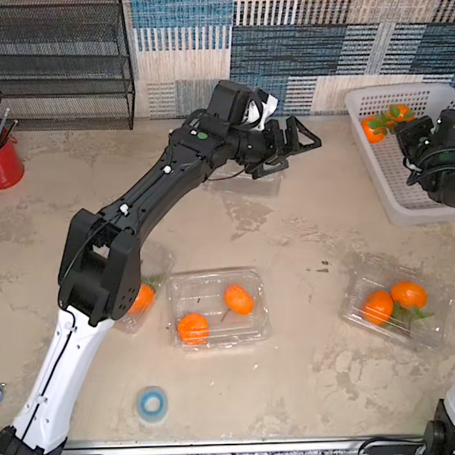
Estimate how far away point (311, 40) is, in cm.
110.6
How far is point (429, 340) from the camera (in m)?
0.824
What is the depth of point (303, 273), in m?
0.972
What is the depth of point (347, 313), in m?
0.859
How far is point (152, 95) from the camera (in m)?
1.212
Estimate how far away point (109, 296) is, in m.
0.614
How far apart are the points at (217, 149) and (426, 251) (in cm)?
54.1
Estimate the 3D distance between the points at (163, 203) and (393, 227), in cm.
59.0
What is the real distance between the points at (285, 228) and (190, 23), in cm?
48.0
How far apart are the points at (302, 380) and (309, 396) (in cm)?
2.6
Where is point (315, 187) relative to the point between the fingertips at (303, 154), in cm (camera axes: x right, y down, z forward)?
6.0, 6.7, 15.4
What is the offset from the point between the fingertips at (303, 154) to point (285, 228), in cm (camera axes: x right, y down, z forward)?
-1.2, 15.1, 12.3
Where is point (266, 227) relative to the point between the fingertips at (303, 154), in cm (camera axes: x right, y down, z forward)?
-5.1, 14.9, 12.4
